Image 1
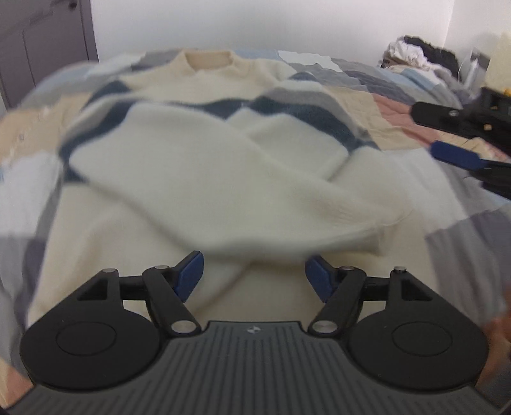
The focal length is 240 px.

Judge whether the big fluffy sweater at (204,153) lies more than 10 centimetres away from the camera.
Yes.
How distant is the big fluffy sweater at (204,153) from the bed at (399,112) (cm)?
50.2
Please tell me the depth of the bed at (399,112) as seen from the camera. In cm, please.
48.0
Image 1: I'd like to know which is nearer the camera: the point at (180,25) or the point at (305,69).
point at (305,69)
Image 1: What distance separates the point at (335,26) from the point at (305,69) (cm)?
78.3
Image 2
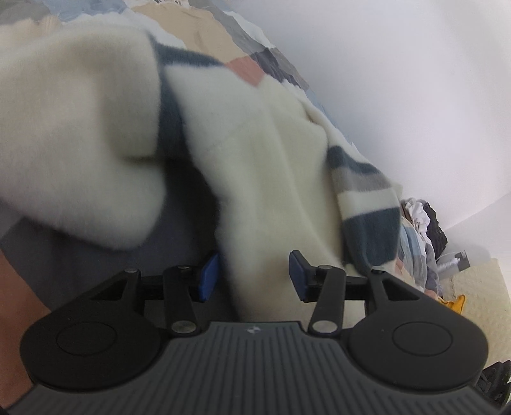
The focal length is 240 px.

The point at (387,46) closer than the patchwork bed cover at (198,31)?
No.
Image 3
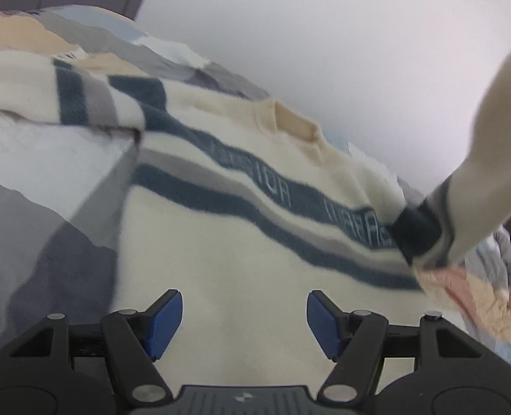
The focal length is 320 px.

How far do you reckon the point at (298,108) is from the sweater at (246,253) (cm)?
117.6
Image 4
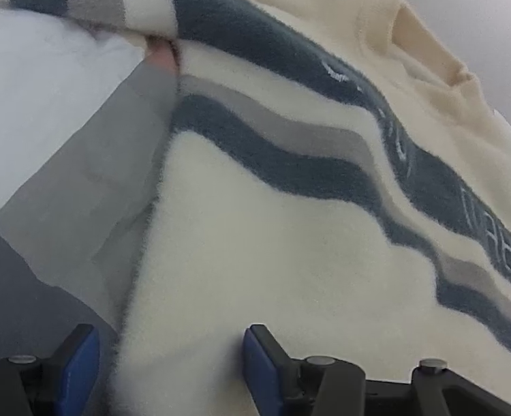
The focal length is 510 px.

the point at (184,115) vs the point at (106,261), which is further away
point at (184,115)
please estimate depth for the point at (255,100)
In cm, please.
32.8
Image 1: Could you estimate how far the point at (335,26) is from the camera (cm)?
99.0
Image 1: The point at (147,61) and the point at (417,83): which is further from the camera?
point at (417,83)
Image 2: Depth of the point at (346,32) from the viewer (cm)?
101.7
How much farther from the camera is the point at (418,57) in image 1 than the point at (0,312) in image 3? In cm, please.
72.9
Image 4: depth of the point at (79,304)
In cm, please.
19.7
